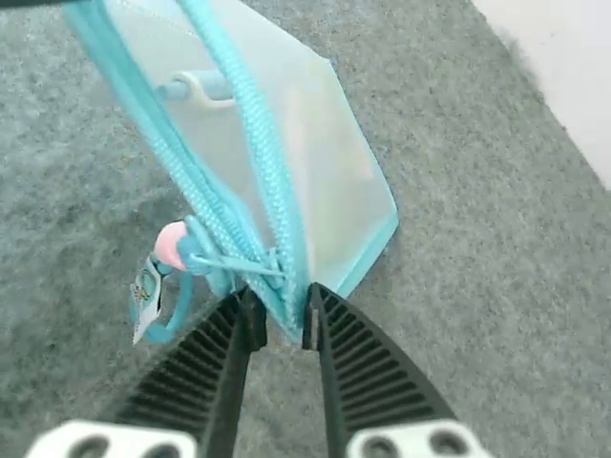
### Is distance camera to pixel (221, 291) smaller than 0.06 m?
nope

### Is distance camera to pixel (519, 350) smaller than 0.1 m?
nope

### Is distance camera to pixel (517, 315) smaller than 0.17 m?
nope

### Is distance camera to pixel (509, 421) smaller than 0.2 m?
nope

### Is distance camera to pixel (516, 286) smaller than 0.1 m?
nope

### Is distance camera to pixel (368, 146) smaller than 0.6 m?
yep

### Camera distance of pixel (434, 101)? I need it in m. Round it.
0.35 m

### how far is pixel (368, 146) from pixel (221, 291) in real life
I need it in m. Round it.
0.21 m

